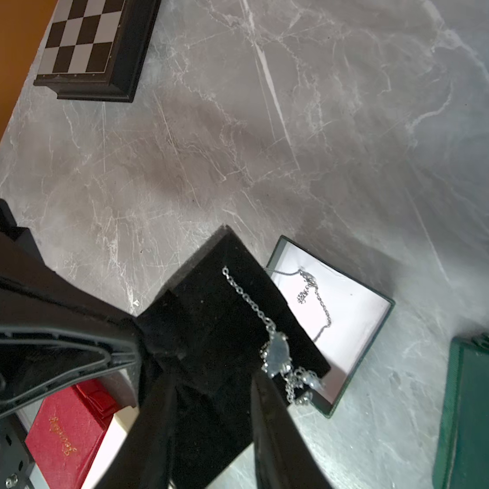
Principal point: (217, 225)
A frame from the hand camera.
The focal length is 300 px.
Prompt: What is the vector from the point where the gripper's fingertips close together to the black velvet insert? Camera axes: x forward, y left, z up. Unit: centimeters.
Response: 2.2, 0.3, 0.7

